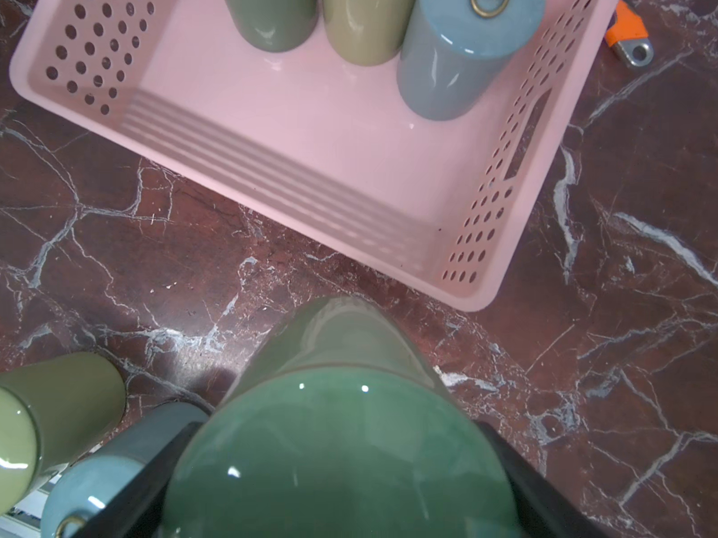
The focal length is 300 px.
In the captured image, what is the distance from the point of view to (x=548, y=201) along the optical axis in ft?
0.95

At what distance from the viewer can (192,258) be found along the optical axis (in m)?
0.26

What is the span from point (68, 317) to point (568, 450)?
1.523 ft

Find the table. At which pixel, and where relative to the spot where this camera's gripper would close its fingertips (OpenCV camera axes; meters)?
(610, 326), offset (0.232, -0.001, 0.198)

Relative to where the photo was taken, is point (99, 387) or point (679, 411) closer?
point (99, 387)

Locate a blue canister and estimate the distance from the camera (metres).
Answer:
(107, 465), 0.173 metres

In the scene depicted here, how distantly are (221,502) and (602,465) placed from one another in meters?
0.36

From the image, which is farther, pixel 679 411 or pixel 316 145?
pixel 679 411

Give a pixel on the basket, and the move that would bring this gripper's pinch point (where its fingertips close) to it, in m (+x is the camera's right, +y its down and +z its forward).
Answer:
(332, 153), offset (-0.018, -0.147, 0.177)

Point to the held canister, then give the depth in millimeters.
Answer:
[332, 442], 61 millimeters

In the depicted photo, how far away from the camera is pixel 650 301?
29.7cm

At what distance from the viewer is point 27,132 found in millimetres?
252

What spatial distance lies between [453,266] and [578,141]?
0.559 feet

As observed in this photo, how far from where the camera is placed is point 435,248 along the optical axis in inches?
11.00

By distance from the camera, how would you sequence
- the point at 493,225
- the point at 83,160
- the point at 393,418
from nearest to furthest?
1. the point at 393,418
2. the point at 493,225
3. the point at 83,160

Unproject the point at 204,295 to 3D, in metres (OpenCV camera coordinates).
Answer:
(-0.141, 0.023, 0.264)

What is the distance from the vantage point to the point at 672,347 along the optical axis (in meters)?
0.30

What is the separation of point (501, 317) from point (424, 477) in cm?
25.1

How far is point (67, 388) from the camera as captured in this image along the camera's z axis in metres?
0.21

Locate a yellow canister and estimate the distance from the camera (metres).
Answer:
(4,433), 0.168 metres

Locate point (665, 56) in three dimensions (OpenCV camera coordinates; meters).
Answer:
(0.280, -0.183, 0.301)

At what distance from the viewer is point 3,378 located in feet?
0.59
